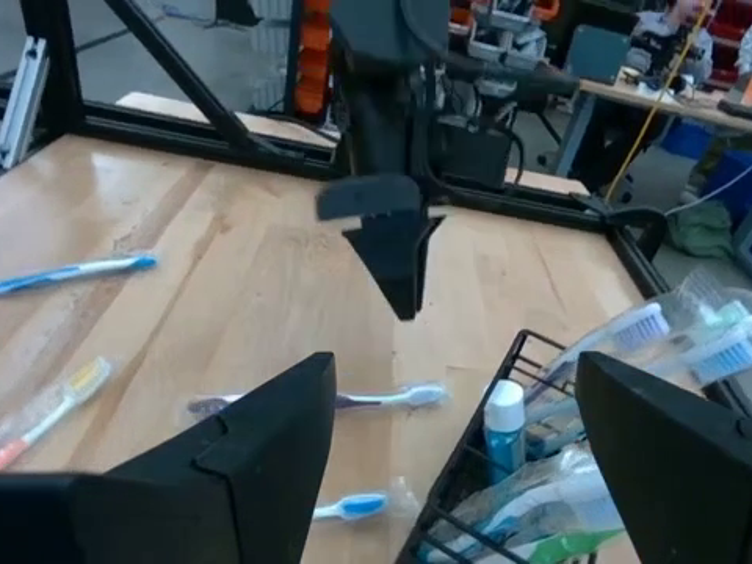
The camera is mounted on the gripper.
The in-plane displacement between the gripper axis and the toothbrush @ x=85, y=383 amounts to 0.225 m left and 0.123 m down.
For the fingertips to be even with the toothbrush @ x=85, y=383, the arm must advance 0.193 m.
